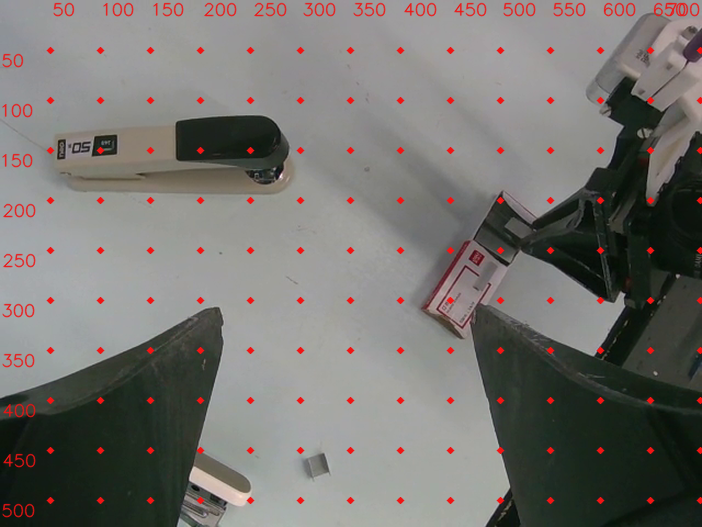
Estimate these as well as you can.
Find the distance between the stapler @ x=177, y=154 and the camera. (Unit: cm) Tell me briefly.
The depth of the stapler @ x=177, y=154 is 25.9 centimetres.
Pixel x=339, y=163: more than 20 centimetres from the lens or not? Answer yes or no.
yes
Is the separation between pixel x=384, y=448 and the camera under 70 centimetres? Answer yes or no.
yes
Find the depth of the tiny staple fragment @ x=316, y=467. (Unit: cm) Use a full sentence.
The camera depth at the tiny staple fragment @ x=316, y=467 is 30.2 centimetres.
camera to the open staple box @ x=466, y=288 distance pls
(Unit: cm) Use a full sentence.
The open staple box @ x=466, y=288 is at a depth of 33.2 centimetres.
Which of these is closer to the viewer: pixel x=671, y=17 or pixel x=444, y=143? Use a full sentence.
Looking at pixel x=671, y=17 and pixel x=444, y=143, what sits nearer the lens is pixel x=444, y=143.
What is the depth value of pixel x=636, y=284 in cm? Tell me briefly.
Pixel x=636, y=284 is at a depth of 25.1 centimetres.
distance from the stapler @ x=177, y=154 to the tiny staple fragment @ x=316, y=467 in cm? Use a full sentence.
As the crow flies, the stapler @ x=177, y=154 to the tiny staple fragment @ x=316, y=467 is 22.9 centimetres.
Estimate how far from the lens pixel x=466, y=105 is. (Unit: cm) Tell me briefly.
Looking through the camera, pixel x=466, y=105 is about 36.1 centimetres away.
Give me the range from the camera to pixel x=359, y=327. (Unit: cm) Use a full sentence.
As far as I can tell, pixel x=359, y=327 is 32.1 centimetres from the camera.
